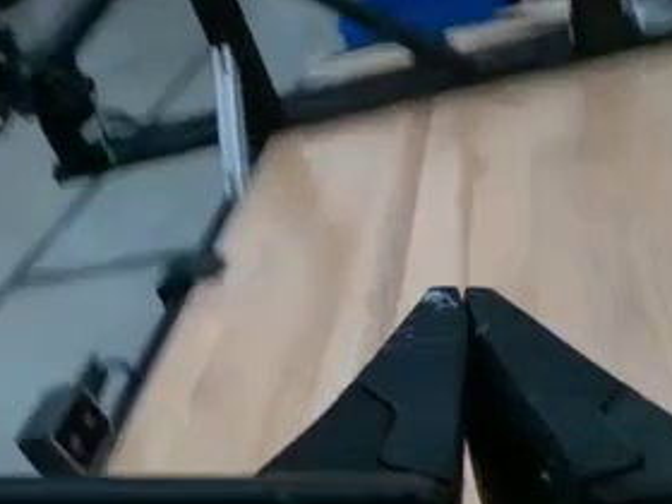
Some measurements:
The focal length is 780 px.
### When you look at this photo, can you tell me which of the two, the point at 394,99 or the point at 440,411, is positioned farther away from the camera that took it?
The point at 394,99.

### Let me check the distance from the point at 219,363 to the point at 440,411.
50.5 cm.

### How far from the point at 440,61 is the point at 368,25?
8.1 cm.

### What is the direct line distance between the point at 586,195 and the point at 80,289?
212.4 cm.

